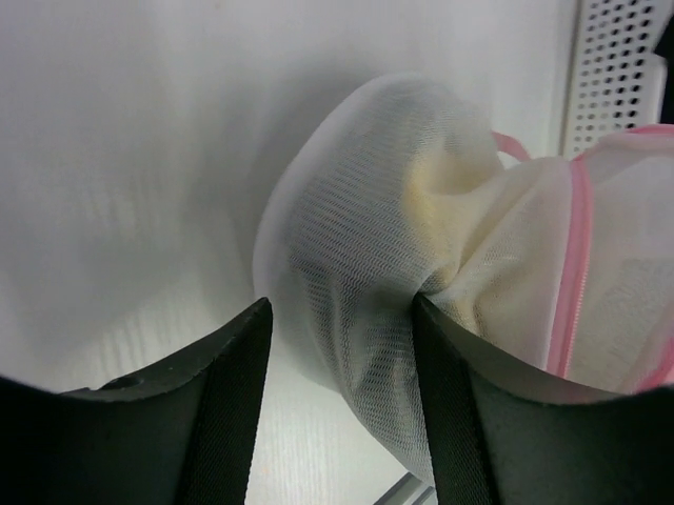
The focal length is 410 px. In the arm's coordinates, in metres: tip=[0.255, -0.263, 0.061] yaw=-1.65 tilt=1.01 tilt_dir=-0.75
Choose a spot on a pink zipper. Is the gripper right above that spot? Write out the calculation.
Pink zipper: pixel (576, 260)
Where the gripper would land: (338, 306)
Gap right in the picture: about 0.053 m
Gap up in the picture: about 0.017 m
Picture right, in the arm's axes = (cos(yaw), sin(yaw)) = (cos(-1.65), sin(-1.65)) = (-0.079, -0.997)
Picture up, in the arm's axes = (-sin(yaw), cos(yaw)) = (0.997, -0.079)
Move = gap right * picture right + gap up * picture up = 0.053 * (-0.079, -0.997) + 0.017 * (0.997, -0.079) = (0.013, -0.054) m
New position = tip + move = (0.255, -0.263) + (0.013, -0.054) = (0.268, -0.317) m
Length of the move = sqrt(0.013^2 + (-0.054)^2) = 0.056 m
Lined up (within 0.02 m)? 0.056 >= 0.02, so no
